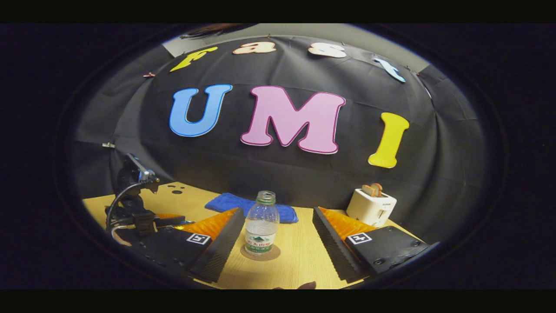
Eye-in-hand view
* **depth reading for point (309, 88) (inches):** 21.6
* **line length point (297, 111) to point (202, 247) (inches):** 24.6
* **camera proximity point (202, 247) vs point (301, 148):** point (202, 247)
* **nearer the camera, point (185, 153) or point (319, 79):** point (319, 79)
